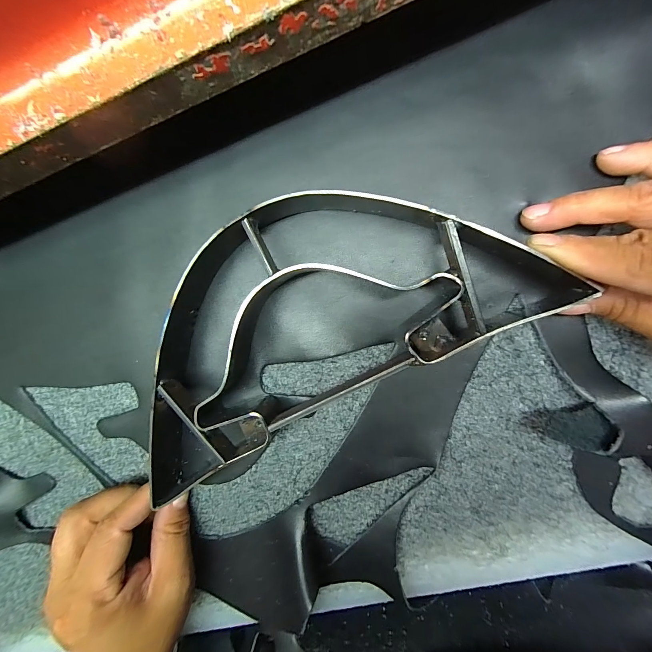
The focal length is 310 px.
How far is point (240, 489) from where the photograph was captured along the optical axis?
217mm

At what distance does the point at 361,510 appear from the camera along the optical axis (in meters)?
0.207

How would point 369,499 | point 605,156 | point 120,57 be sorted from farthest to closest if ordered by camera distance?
point 369,499, point 605,156, point 120,57

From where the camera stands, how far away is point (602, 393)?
6.74 inches

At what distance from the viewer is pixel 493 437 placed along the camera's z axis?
192 mm

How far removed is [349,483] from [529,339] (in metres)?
0.145

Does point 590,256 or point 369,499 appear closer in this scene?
point 590,256

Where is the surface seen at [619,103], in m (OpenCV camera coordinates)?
(0.159, -0.121, 0.165)

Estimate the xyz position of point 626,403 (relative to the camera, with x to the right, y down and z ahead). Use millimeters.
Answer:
(162, 42, 165)

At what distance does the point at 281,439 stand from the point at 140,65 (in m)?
0.209

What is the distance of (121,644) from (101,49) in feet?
0.970

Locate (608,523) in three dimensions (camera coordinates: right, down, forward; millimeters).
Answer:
(173, 121, 187)

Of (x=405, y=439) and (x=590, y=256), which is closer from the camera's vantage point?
(x=590, y=256)

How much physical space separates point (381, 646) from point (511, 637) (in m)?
0.101

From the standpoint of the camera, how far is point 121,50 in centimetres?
12.6

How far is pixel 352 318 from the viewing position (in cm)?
19.3

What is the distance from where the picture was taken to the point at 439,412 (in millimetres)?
190

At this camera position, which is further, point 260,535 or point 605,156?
point 260,535

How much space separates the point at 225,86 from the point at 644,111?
0.220 metres

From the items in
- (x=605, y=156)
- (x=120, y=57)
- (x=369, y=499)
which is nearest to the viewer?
(x=120, y=57)

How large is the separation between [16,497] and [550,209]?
40.2 cm

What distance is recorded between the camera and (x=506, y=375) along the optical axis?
0.188 metres

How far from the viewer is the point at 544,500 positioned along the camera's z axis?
7.55 inches
